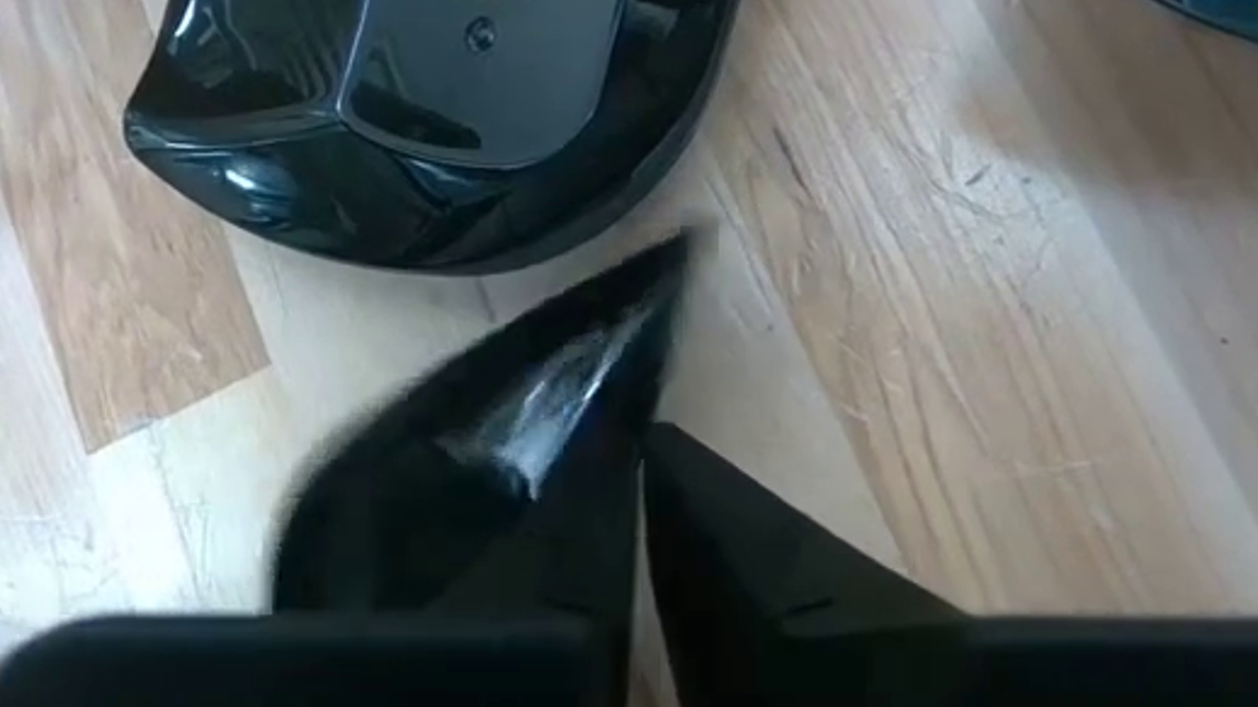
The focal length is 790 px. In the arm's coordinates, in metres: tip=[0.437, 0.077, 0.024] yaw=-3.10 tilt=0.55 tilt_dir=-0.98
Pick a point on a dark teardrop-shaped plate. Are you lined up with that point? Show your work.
Dark teardrop-shaped plate: pixel (494, 448)
Going straight down, the gripper lands at: (662, 444)
Error right in the image: about -0.023 m
Error up in the image: about 0.000 m
Image right, in the arm's axes = (cos(yaw), sin(yaw)) = (cos(-3.10), sin(-3.10)) = (-0.999, -0.042)
Image up, in the arm's axes = (-sin(yaw), cos(yaw)) = (0.042, -0.999)
Move = error right * image right + error up * image up = -0.023 * (-0.999, -0.042) + 0.000 * (0.042, -0.999) = (0.023, 0.001) m
Goal = tip + move = (0.437, 0.077) + (0.023, 0.001) = (0.460, 0.078) m
Distance to move = sqrt(0.023^2 + 0.001^2) = 0.023 m
Lined up (within 0.02 m)? 0.023 >= 0.02, so no
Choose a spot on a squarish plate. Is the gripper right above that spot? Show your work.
Squarish plate: pixel (455, 57)
Going straight down, the gripper lands at: (662, 444)
Error right in the image: about -0.031 m
Error up in the image: about 0.063 m
Image right, in the arm's axes = (cos(yaw), sin(yaw)) = (cos(-3.10), sin(-3.10)) = (-0.999, -0.042)
Image up, in the arm's axes = (-sin(yaw), cos(yaw)) = (0.042, -0.999)
Move = error right * image right + error up * image up = -0.031 * (-0.999, -0.042) + 0.063 * (0.042, -0.999) = (0.034, -0.062) m
Goal = tip + move = (0.437, 0.077) + (0.034, -0.062) = (0.471, 0.015) m
Distance to move = sqrt(0.034^2 + (-0.062)^2) = 0.071 m
Lined up (within 0.02 m)? 0.071 >= 0.02, so no
